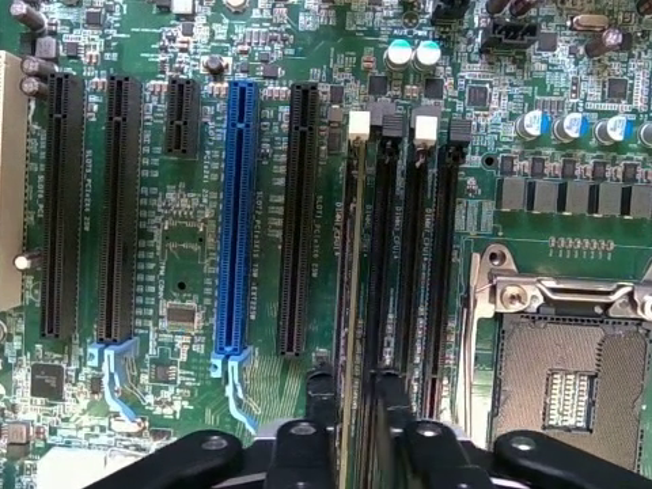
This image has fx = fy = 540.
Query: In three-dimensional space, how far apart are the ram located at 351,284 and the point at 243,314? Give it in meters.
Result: 0.038 meters.
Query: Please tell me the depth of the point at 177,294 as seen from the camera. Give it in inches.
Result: 7.4 inches.
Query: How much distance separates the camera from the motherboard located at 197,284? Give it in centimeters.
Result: 18.6 centimeters.
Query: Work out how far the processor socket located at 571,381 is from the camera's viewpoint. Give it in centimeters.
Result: 18.4 centimeters.
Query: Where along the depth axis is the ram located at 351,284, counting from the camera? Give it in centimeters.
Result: 18.3 centimeters.
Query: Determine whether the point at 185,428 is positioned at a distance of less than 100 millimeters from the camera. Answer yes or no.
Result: No.
